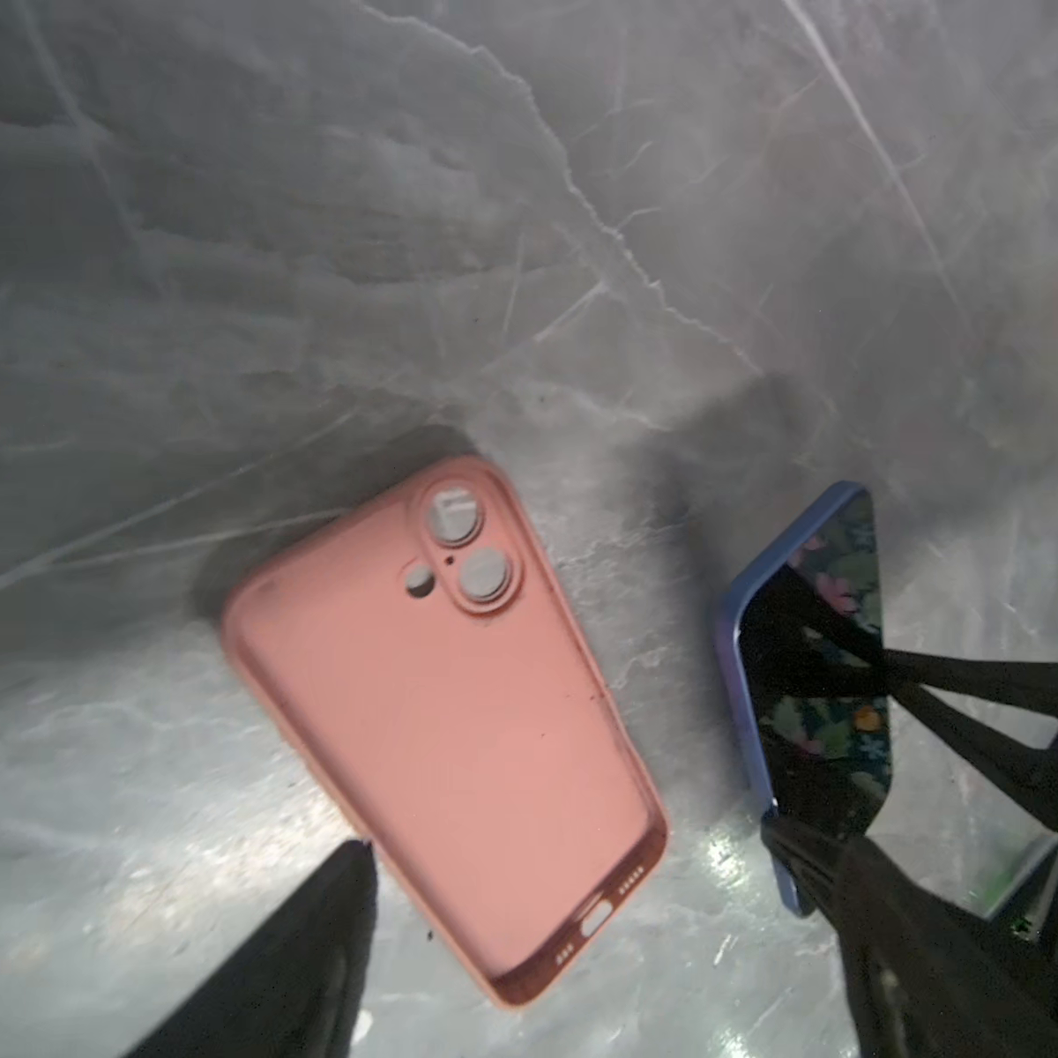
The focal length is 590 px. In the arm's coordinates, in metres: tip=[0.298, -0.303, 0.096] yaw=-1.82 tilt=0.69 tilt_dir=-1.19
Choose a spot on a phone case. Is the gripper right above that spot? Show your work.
Phone case: at (441, 716)
Where the gripper would land: (436, 709)
Offset right in the image ≈ 0.001 m
Offset up in the image ≈ -0.002 m
Image right, in the arm's axes = (cos(yaw), sin(yaw)) = (cos(-1.82), sin(-1.82)) = (-0.247, -0.969)
Image up, in the arm's axes = (-sin(yaw), cos(yaw)) = (0.969, -0.247)
Move = offset right · image right + offset up · image up = 0.001 · (-0.247, -0.969) + (-0.002) · (0.969, -0.247) = (-0.002, 0.000) m
Target = tip + move = (0.298, -0.303) + (-0.002, 0.000) = (0.296, -0.303) m
Length of the move = √((-0.002)² + 0.000²) = 0.002 m
Lined up (within 0.02 m)? 0.002 < 0.02, so yes
